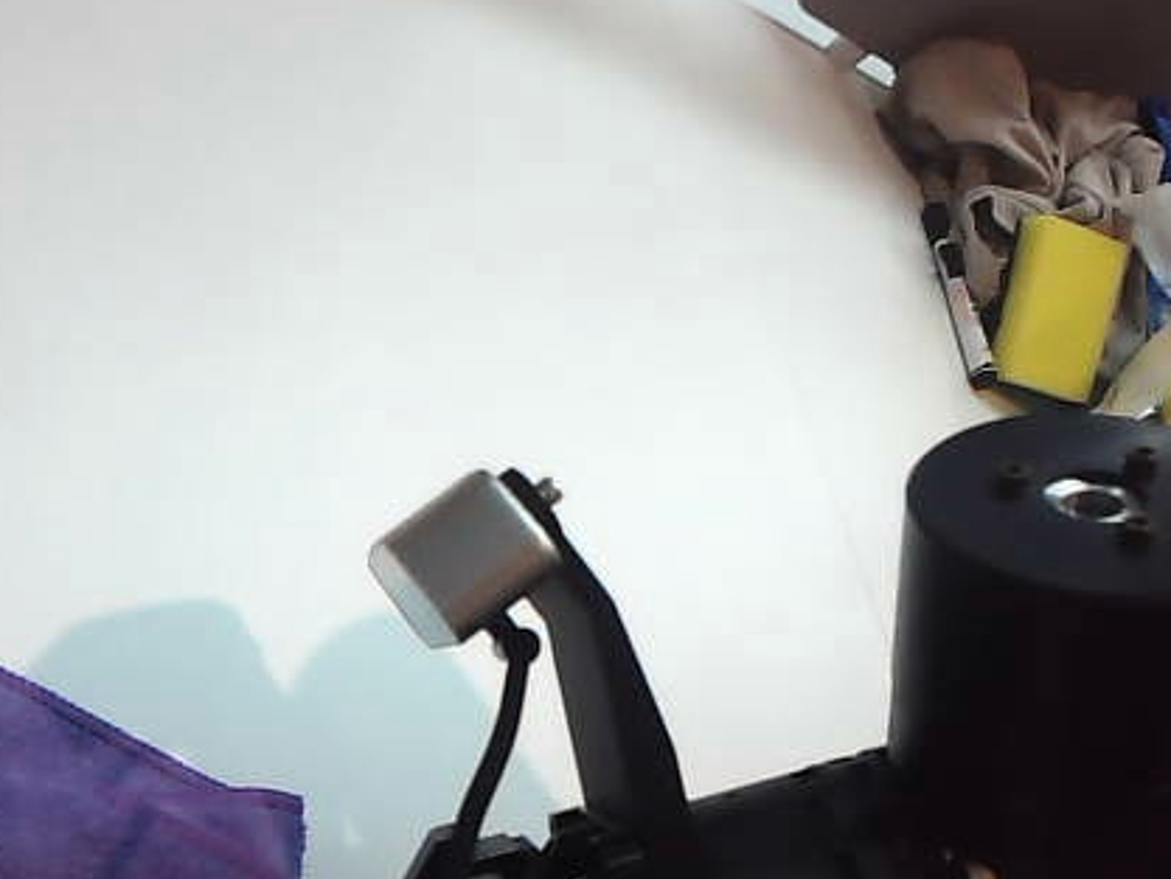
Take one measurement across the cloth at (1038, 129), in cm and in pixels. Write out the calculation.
Actual size ≈ 14.5 cm
Edges: (925, 191), (1101, 96)
Size in the image = √((1101 - 925)² + (191 - 96)²) = 200 px
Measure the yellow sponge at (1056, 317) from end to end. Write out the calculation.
Actual size ≈ 10.4 cm
Edges: (1040, 391), (1077, 227)
Size in the image = √((1077 - 1040)² + (391 - 227)²) = 168 px
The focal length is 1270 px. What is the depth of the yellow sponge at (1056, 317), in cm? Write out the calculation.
Distance from the camera = focal length · actual size / size in the image = 1270 · 10.4 / 168 = 78.6 cm
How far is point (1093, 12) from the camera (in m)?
0.853
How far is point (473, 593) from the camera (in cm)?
23.6
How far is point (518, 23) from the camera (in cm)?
59.2
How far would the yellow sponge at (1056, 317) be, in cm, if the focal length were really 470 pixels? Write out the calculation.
Distance from the camera = focal length · actual size / size in the image = 470 · 10.4 / 168 = 29.1 cm
